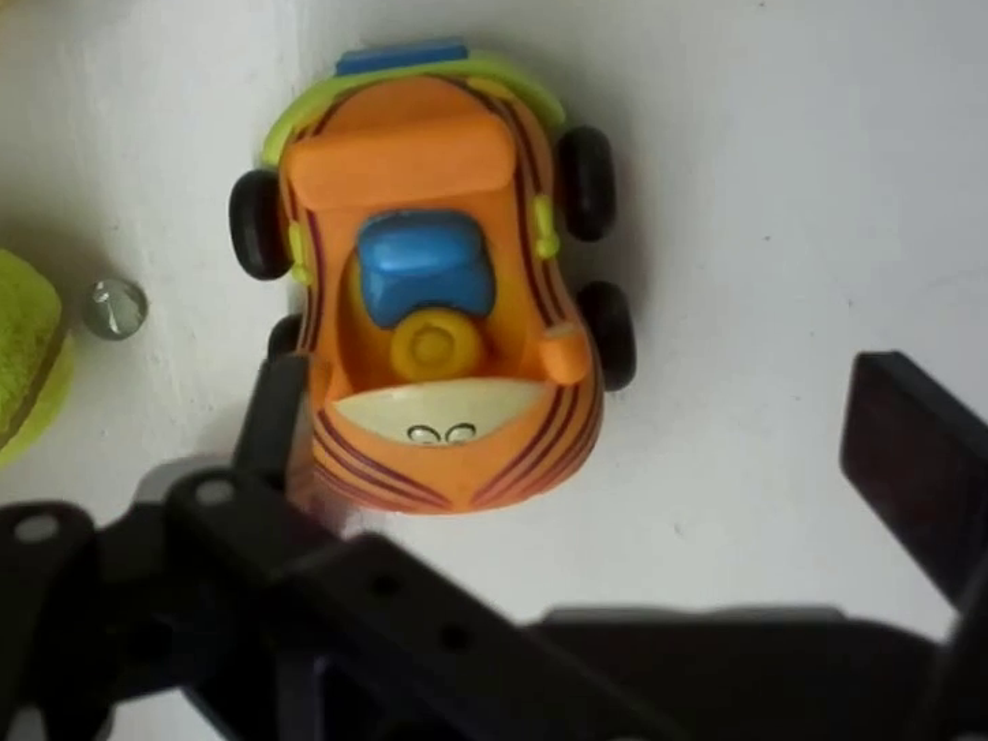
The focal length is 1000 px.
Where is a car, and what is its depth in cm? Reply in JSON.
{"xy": [411, 197], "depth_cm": 21.4}
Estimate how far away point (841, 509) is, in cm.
29.7
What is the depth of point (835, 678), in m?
0.088
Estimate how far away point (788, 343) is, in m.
0.280
